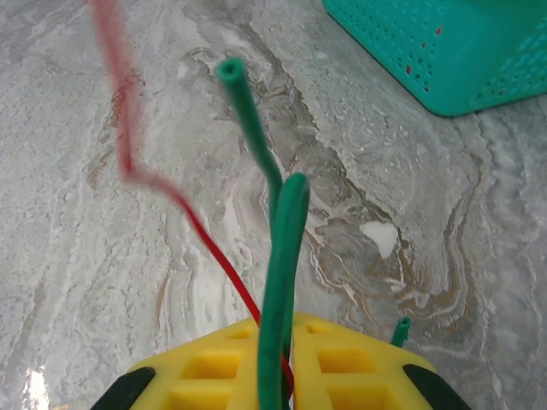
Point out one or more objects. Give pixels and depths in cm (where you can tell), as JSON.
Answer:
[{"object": "green cable", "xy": [286, 248]}, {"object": "marble table", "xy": [410, 171], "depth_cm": 20.0}]

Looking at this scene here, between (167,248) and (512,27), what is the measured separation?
201 millimetres

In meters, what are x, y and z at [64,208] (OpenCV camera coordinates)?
(-0.115, 0.002, 0.182)

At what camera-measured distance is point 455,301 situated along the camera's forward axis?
152 mm

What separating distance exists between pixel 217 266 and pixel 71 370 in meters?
0.072

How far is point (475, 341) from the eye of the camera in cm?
14.1

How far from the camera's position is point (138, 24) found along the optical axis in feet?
1.022

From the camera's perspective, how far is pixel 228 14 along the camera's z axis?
1.066 ft

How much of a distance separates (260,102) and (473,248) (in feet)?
0.538

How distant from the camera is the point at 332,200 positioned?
0.187 metres

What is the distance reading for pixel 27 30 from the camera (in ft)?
0.994

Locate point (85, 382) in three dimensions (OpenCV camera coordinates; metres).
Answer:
(-0.075, 0.070, 0.131)

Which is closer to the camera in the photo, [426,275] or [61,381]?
[61,381]

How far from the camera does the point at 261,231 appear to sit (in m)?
0.174

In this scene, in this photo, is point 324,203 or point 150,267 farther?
point 324,203

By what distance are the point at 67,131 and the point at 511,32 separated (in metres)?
0.264

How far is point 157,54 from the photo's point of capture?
27.9cm

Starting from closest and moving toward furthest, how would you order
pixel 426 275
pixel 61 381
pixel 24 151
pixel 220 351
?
1. pixel 220 351
2. pixel 61 381
3. pixel 426 275
4. pixel 24 151
